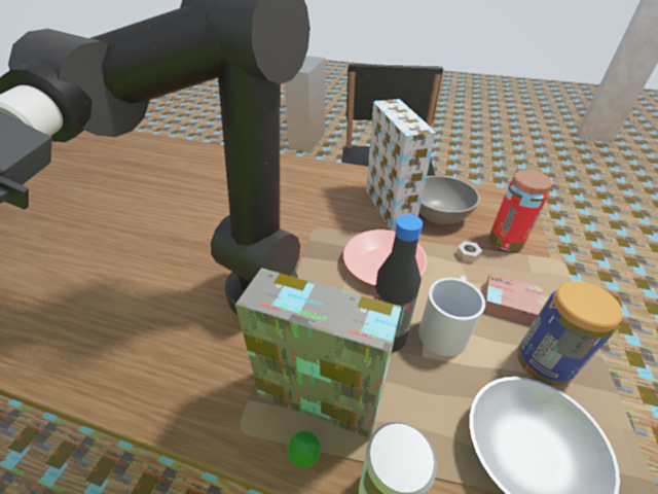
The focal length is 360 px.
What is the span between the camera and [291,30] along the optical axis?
1.273 ft

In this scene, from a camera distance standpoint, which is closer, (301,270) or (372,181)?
(301,270)

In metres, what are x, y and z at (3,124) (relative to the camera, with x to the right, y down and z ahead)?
(-0.279, -0.105, 0.310)

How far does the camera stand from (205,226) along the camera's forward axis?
2.602 feet

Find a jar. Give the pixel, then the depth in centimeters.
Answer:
(519, 209), 66.6 centimeters

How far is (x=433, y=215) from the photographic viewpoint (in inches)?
29.80

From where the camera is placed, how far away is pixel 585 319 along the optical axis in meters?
0.430

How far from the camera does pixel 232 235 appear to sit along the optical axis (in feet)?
1.758

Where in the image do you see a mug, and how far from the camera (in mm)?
(444, 326), 514 mm

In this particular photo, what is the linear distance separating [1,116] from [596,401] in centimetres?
75.8

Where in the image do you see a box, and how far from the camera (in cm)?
(398, 160), 68.6 cm

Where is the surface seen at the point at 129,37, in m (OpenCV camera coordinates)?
(-0.205, -0.214, 0.370)

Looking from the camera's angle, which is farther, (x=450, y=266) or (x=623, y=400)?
(x=623, y=400)

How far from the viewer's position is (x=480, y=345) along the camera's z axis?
0.570 m

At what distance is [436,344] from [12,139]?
0.546 m

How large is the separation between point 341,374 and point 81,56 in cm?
41.4

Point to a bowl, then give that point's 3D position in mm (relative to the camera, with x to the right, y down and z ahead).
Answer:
[447,200], at (279, -110, 850)

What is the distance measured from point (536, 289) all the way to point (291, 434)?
46.4 centimetres

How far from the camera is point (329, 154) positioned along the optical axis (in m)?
2.763

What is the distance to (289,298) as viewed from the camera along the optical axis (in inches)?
14.84

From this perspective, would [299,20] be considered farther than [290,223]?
No
